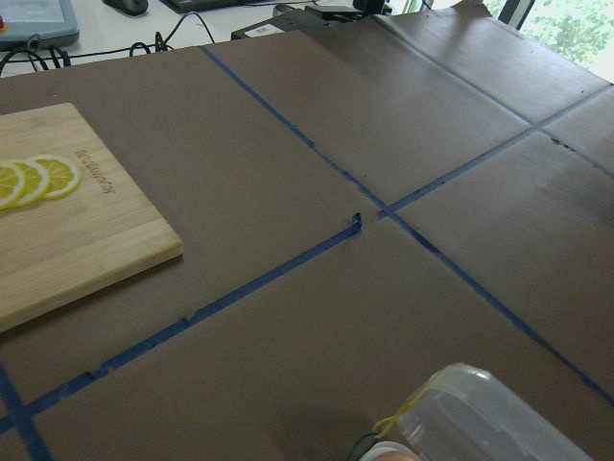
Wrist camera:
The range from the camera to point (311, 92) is 66.1 cm.
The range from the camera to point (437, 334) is 41.5 cm.
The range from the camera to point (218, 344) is 36.0 cm.
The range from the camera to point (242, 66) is 66.9 cm.
